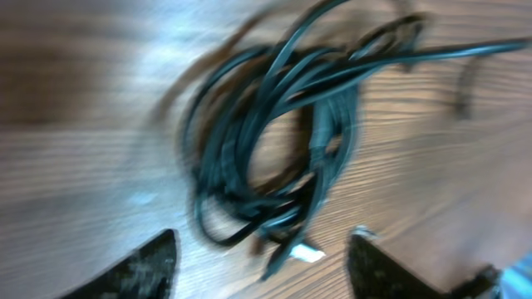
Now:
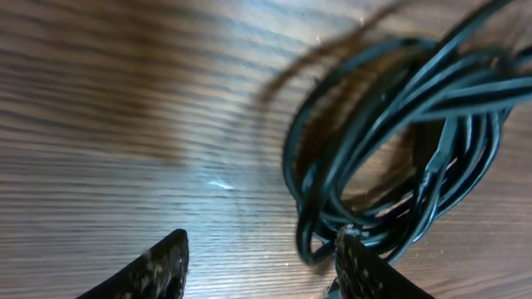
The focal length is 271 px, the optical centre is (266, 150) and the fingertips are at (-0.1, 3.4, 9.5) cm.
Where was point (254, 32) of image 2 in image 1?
[139, 65]
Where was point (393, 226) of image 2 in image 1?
[304, 198]
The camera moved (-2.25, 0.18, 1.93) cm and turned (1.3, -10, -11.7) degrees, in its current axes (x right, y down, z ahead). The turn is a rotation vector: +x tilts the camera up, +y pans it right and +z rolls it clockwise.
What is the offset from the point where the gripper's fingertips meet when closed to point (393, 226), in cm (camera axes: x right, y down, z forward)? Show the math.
Match in image 1: (304, 198)
Lens distortion: small
Corrected for the turn = (304, 198) rotated by (-1.3, 10, 11.7) degrees = (342, 218)
Disparity in x = 342 - 393 = -51 px
Pixels from centre = 342 - 266 = 76 px
Depth = (focal length × move right - pixels from centre × move ahead) / disparity = (271 × (-2.25) - 76 × 1.93) / (-51) = (-609.75 - 146.68) / (-51) = -756.43 / (-51) = 14.8 cm
Right of the camera = (x - centre x) × depth / focal length = (393 - 266) × 14.8 / 271 = 6.9 cm
Down from the camera = (y - centre y) × depth / focal length = (226 - 150) × 14.8 / 271 = 4.2 cm
Offset = (right, down, depth) - fingertips = (6.9, 4.2, 14.8) - (-0.1, 3.4, 9.5) = (7.0, 0.8, 5.3) cm
Is that point where the fingertips would close? no
